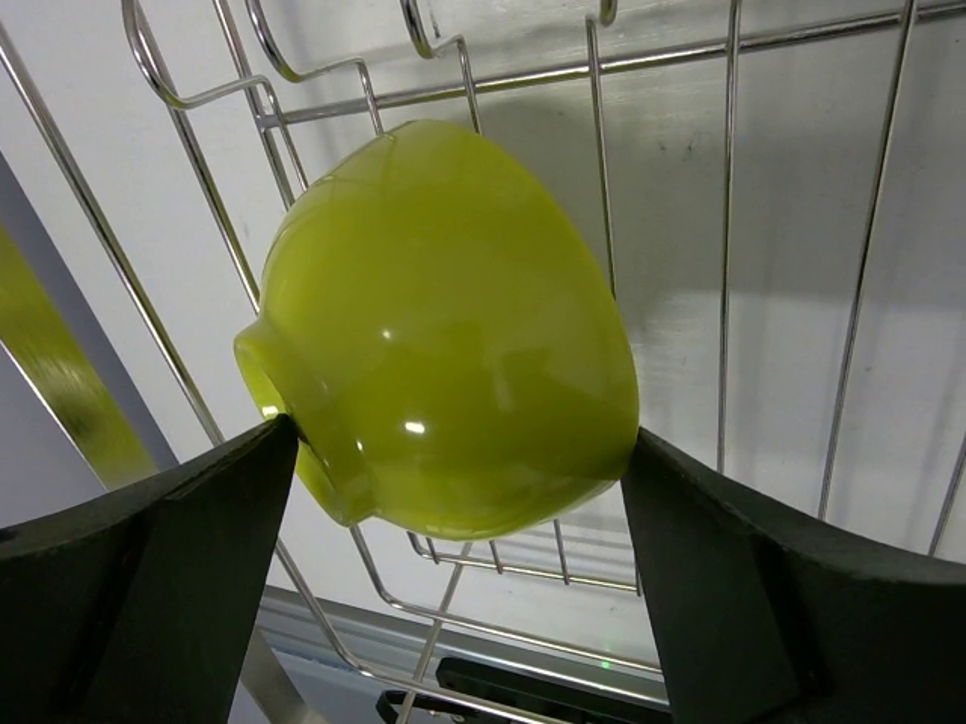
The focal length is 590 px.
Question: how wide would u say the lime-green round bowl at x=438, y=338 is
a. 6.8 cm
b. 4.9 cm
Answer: a

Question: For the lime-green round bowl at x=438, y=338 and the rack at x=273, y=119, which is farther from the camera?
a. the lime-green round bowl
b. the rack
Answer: b

